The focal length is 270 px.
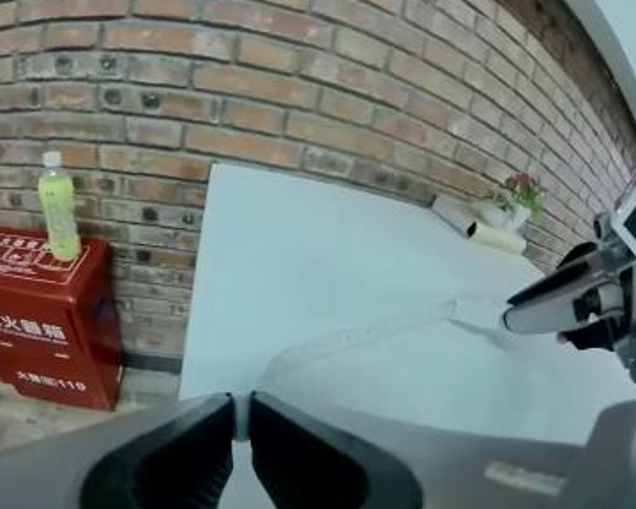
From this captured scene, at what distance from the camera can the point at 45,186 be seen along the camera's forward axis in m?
0.285

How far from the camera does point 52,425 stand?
1.422 feet

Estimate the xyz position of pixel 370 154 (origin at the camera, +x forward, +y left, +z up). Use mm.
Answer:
(571, -116, 210)

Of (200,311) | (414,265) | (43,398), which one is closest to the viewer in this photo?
(200,311)

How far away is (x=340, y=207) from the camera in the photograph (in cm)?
46.3

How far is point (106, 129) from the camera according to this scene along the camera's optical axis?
36.8cm

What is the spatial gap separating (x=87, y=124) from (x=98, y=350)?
500mm

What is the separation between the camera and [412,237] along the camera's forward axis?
461 mm

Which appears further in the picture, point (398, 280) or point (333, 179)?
point (333, 179)

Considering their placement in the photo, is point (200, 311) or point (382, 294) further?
point (382, 294)

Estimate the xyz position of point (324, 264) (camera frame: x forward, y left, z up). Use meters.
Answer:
(0.284, -0.007, -0.010)

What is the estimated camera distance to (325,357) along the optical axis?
179 mm

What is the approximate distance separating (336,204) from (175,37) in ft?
1.323

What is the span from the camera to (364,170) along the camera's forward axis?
0.588m

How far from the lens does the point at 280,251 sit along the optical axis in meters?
0.273

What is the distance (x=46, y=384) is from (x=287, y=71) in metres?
0.955

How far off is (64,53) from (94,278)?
446mm
